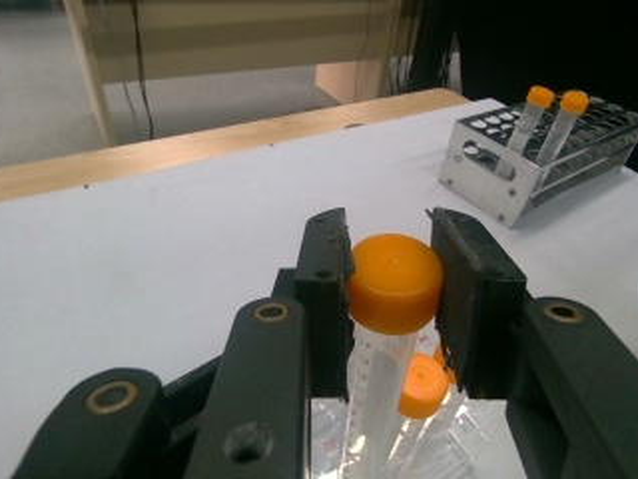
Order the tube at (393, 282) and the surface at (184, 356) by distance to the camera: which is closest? the tube at (393, 282)
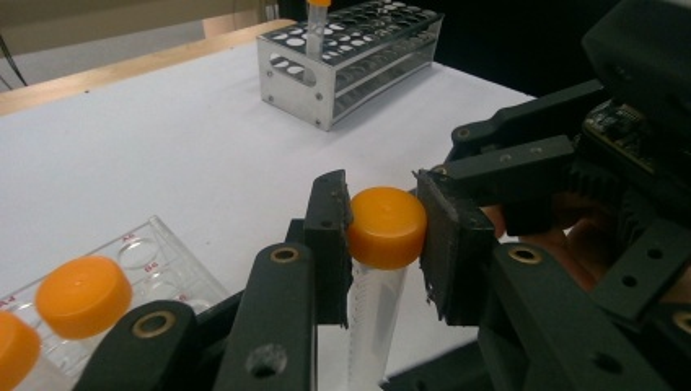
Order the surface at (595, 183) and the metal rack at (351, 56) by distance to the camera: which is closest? the surface at (595, 183)
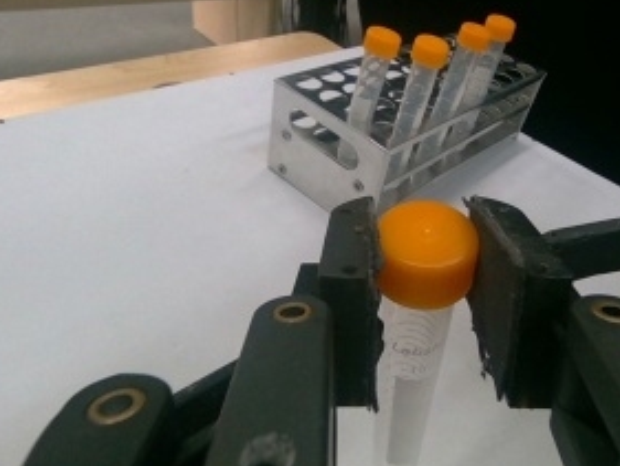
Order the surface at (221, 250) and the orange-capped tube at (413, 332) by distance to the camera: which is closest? the orange-capped tube at (413, 332)
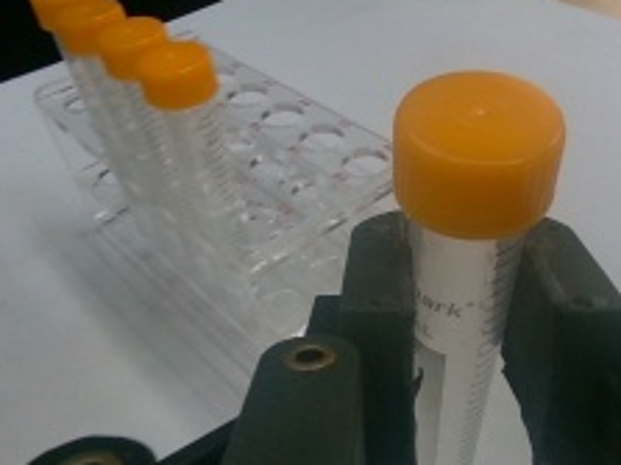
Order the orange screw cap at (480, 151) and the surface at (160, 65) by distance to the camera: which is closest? the orange screw cap at (480, 151)
